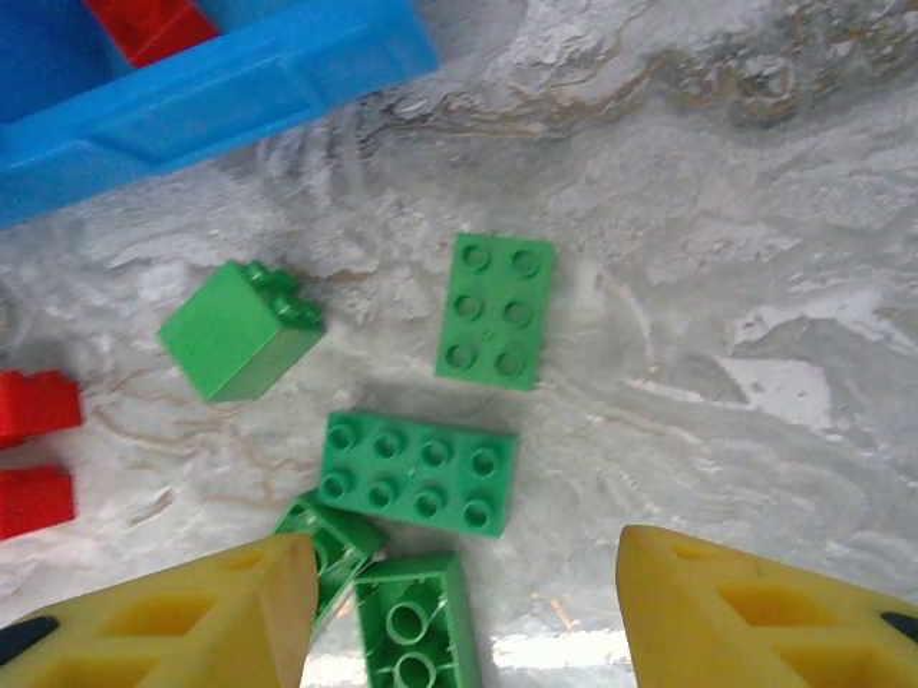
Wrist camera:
Query: Which way to the blue bin at (91, 125) from the tool tip, left or right?
Result: Left
Query: How far would the fingers have to move in a straight line to touch the green lego at (240, 333)?
Result: 12.3 cm
Query: how much further does the gripper need to advance to be level with the blue bin at (91, 125)
Result: 11.4 cm
Query: Camera-to-green brick at (492, 333) range?
Result: 17.8 cm
Query: To get my fingers lined up with the green brick at (492, 333), which way and how far do I move sideways?
Result: Right 0.9 cm
